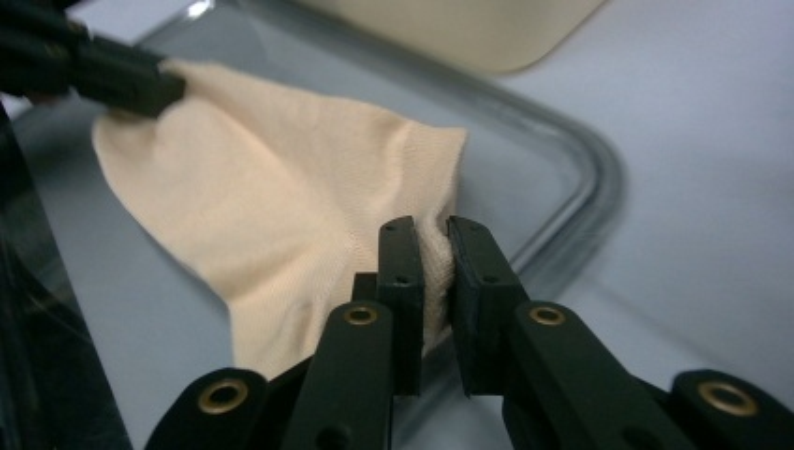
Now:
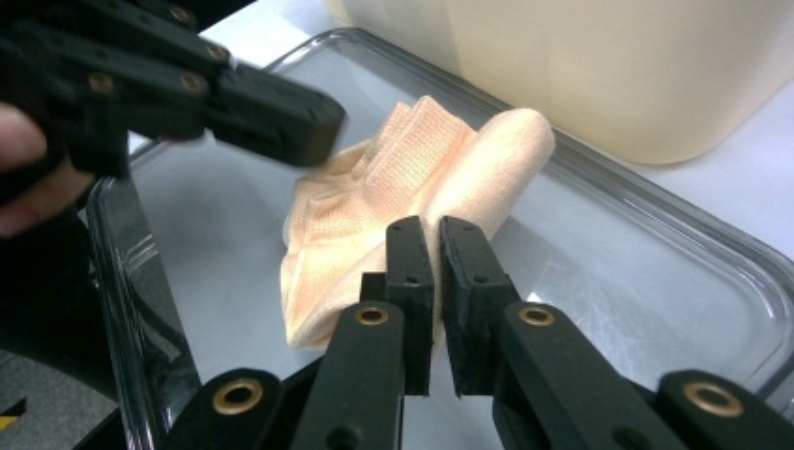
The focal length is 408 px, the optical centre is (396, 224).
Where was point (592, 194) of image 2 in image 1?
[451, 103]
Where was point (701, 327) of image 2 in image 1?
[531, 197]
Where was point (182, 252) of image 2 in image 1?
[64, 202]
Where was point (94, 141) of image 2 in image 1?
out of view
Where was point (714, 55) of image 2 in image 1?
out of view
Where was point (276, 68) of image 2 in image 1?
[169, 28]
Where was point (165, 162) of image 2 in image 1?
[50, 124]
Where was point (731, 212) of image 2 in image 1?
[564, 105]
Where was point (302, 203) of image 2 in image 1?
[167, 126]
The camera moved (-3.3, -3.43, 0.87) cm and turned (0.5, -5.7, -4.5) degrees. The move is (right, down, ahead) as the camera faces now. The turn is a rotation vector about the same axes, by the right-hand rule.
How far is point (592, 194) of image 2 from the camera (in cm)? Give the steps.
In image 1: (451, 103)
Lens distortion: small
With the camera's turn undone = (451, 103) rotated by (-0.5, 5.7, 4.5) degrees = (502, 111)
Disparity in x = 502 − 592 = -90 px
Pixels from centre = 502 − 396 = 106 px
Depth = (focal length × move right − pixels from centre × move ahead) ÷ disparity = (408 × (-3.3) − 106 × 0.87) ÷ (-90) = (-1346.4 − 92.22) ÷ (-90) = -1438.62 ÷ (-90) = 16.0 cm
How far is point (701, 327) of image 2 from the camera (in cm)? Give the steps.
In image 1: (531, 197)
Lens distortion: small
With the camera's turn undone = (531, 197) rotated by (-0.5, 5.7, 4.5) degrees = (579, 212)
Disparity in x = 579 − 701 = -122 px
Pixels from centre = 579 − 396 = 183 px
Depth = (focal length × move right − pixels from centre × move ahead) ÷ disparity = (408 × (-3.3) − 183 × 0.87) ÷ (-122) = (-1346.4 − 159.21) ÷ (-122) = -1505.61 ÷ (-122) = 12.3 cm
